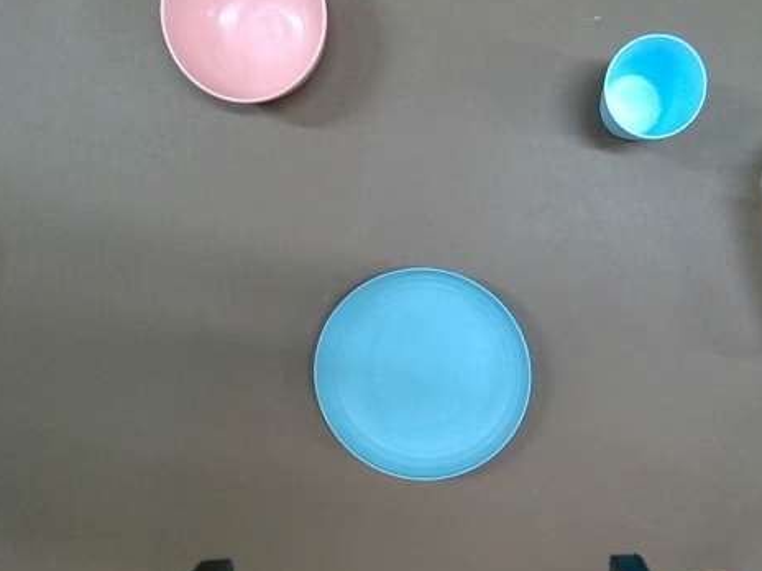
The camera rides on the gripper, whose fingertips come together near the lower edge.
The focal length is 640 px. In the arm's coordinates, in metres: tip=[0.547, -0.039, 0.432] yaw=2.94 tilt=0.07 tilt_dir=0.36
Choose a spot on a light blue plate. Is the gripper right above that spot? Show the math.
Light blue plate: at (422, 371)
Where the gripper would land: (479, 325)
Offset right in the picture ≈ -0.054 m
Offset up in the picture ≈ -0.044 m
Picture right, in the arm's axes = (cos(yaw), sin(yaw)) = (cos(2.94), sin(2.94)) = (-0.980, 0.200)
Picture up, in the arm's axes = (-sin(yaw), cos(yaw)) = (-0.200, -0.980)
Move = offset right × picture right + offset up × picture up = -0.054 × (-0.980, 0.200) + (-0.044) × (-0.200, -0.980) = (0.062, 0.032) m
Target = tip + move = (0.547, -0.039) + (0.062, 0.032) = (0.609, -0.007) m
Length of the move = √(0.062² + 0.032²) = 0.070 m
Lined up (within 0.02 m)? 0.070 ≥ 0.02, so no
